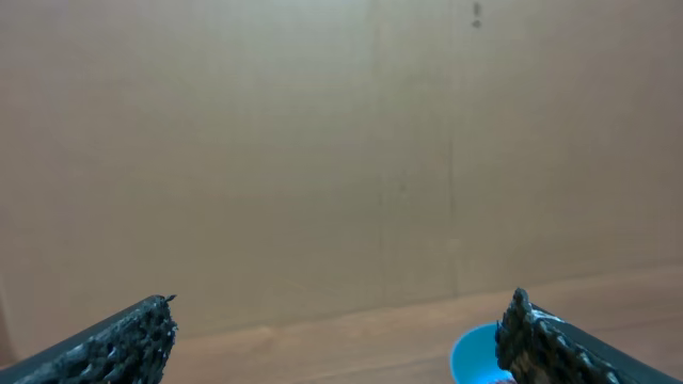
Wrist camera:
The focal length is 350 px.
Input: How much more forward travel do the fingers need to be level with the bright blue scoop at column 477, row 351 (centimeters)? Return JSON.
Output: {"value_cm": 22.0}
Input: Does aligning the hand with the bright blue scoop at column 477, row 351 involve moving right? Return JSON.
Output: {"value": true}
Input: Figure out if the end effector must move up or down in its own image frame to point at the bright blue scoop at column 477, row 351. Return JSON.
Output: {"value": "down"}
